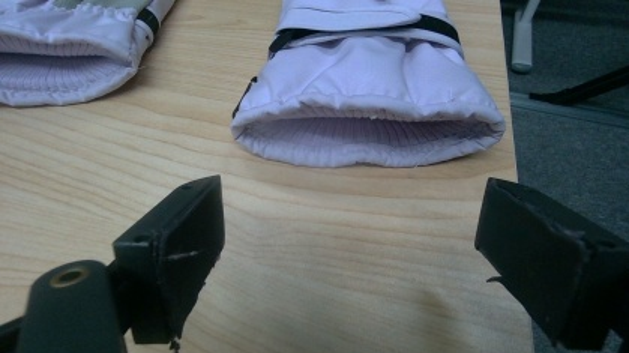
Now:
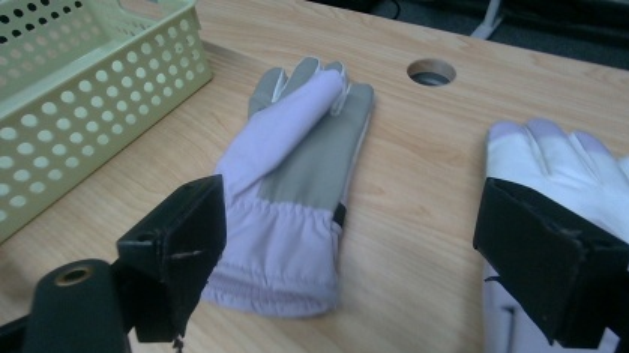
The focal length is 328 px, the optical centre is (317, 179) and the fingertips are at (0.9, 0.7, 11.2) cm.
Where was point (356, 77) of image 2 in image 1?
out of view
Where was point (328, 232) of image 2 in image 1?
[128, 20]
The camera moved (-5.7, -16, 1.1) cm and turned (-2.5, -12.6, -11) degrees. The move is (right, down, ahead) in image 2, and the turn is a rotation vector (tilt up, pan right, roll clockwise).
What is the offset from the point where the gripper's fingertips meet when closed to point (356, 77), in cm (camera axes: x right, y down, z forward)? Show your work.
Match in image 1: out of view, so can't triangulate
Depth by eye ≈ 34.4 cm
Right of the camera = (x − centre x) × depth ÷ focal length = (356 − 317) × 34.4 ÷ 328 = 4.1 cm
Down from the camera = (y − centre y) × depth ÷ focal length = (77 − 179) × 34.4 ÷ 328 = -10.7 cm
Offset = (right, down, depth) − fingertips = (4.1, -10.7, 34.4) − (0.9, 0.7, 11.2) = (3.2, -11.4, 23.2) cm
Between the fingers? no
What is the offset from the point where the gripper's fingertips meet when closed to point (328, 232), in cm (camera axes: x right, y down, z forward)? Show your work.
Match in image 1: (128, 20)
Lens distortion: small
With the camera's turn undone = (128, 20) rotated by (2.5, 12.6, 11) degrees = (243, -8)
Parallax in y = -8 − 232 = -240 px
Pixels from centre = -8 − 179 = -187 px
Depth = (focal length × move down − pixels from centre × move ahead) ÷ parallax = (328 × (-16) − (-187) × 1.1) ÷ (-240) = (-5248 − (-205.7)) ÷ (-240) = -5042.3 ÷ (-240) = 21.0 cm
Right of the camera = (x − centre x) × depth ÷ focal length = (328 − 317) × 21.0 ÷ 328 = 0.7 cm
Down from the camera = (y − centre y) × depth ÷ focal length = (232 − 179) × 21.0 ÷ 328 = 3.4 cm
Offset = (right, down, depth) − fingertips = (0.7, 3.4, 21.0) − (0.9, 0.7, 11.2) = (-0.2, 2.7, 9.8) cm
Between the fingers? no
